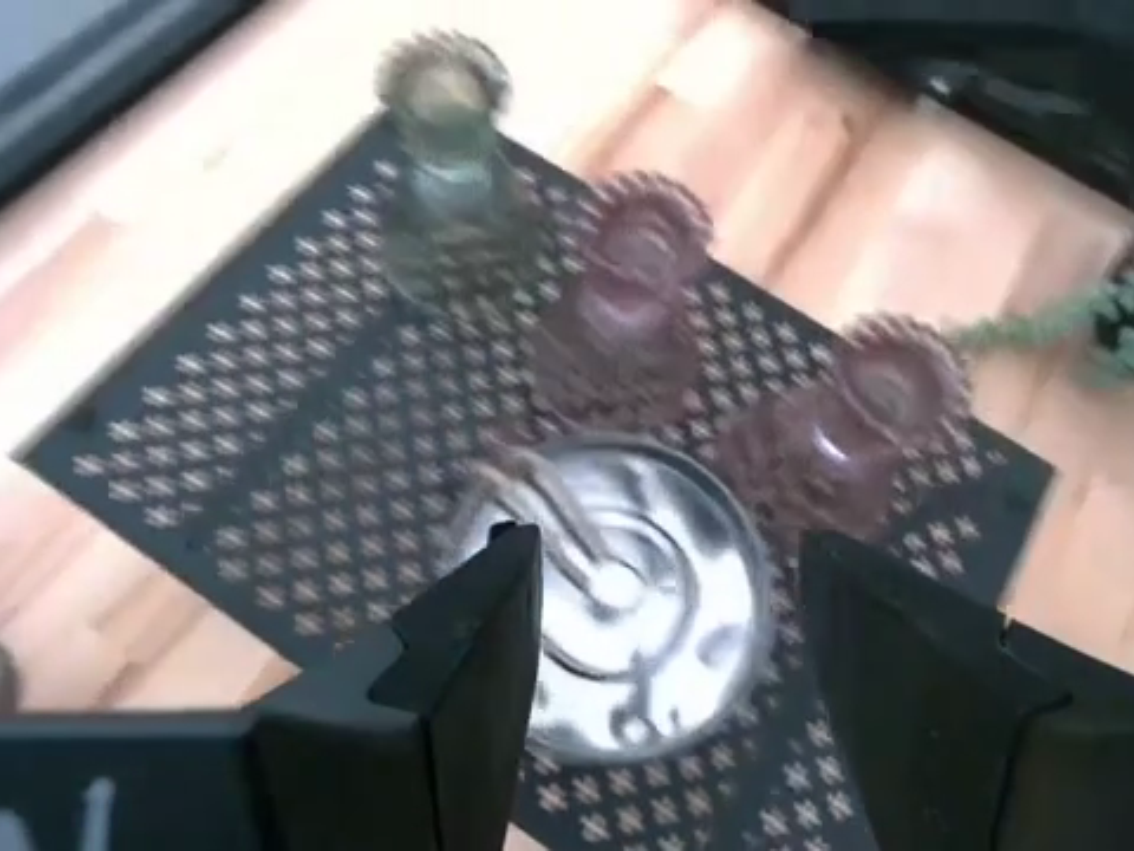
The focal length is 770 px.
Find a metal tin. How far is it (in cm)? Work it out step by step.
Pixel: (655, 641)
Edge pixels: (648, 757), (657, 445)
Size in pixels = sqrt((657 - 648)^2 + (757 - 445)^2) = 312 px
Real size ≈ 7.3 cm
Distance = focal length * real size / size in pixels = 770 * 7.3 / 312 = 18.0 cm
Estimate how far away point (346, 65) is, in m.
0.510
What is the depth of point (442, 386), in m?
0.286
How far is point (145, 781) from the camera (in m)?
0.035
